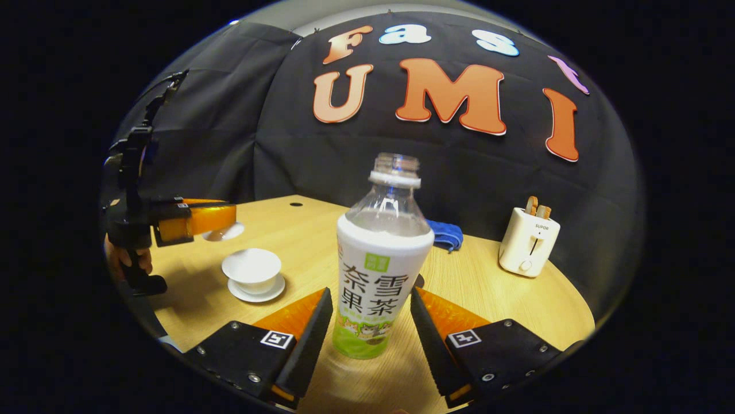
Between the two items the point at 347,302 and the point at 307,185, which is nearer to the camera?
the point at 347,302

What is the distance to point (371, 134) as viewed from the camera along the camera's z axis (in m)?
0.56

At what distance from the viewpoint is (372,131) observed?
0.55m

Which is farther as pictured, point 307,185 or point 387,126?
point 307,185

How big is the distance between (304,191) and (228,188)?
17.45 inches

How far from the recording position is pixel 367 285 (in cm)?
10.1

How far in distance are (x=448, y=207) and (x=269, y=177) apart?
2.562ft

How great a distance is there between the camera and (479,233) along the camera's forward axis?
51.6 centimetres

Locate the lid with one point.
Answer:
(224,232)

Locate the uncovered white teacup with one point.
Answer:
[252, 267]

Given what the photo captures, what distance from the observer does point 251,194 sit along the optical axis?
796 mm

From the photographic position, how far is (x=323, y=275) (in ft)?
0.98

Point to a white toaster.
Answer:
(528,241)

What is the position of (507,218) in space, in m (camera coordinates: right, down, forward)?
(0.440, 0.025, 0.457)

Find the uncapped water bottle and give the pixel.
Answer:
(382, 270)

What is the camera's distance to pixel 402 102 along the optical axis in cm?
48.1

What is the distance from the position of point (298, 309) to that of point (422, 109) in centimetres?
59.9

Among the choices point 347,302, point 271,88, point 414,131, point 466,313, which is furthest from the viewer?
point 271,88

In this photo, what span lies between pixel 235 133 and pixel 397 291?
101.2cm

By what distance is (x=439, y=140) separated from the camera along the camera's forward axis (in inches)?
18.81

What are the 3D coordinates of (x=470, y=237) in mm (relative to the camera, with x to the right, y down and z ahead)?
(332, 94, 527)
